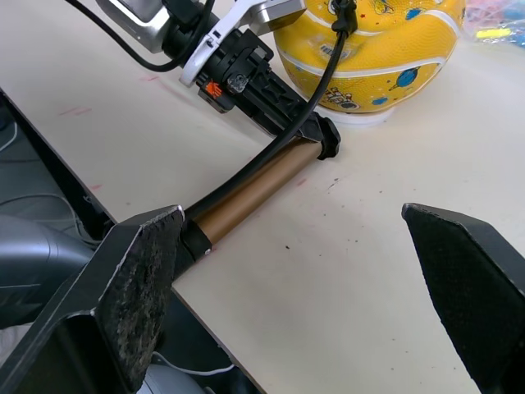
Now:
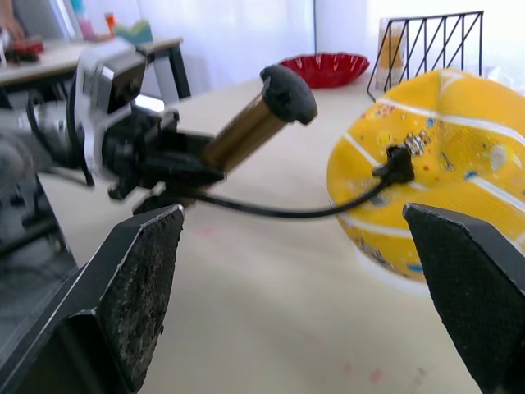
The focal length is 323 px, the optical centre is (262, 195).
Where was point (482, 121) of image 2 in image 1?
out of view
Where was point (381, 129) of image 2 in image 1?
out of view
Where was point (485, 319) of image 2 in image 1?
on the gripper
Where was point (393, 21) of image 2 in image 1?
out of view
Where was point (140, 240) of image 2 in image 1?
on the gripper
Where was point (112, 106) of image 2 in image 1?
out of view
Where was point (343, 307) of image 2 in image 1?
hidden
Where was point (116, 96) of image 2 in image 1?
out of view
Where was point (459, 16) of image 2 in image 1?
out of view
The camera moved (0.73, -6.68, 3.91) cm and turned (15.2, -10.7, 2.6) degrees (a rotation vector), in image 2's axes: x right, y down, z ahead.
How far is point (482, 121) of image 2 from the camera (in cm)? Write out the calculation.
Same point in image 1: out of view, so can't triangulate
Depth ≈ 21.5 cm
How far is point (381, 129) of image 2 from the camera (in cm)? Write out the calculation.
Same point in image 1: out of view, so can't triangulate
Depth ≈ 28.3 cm
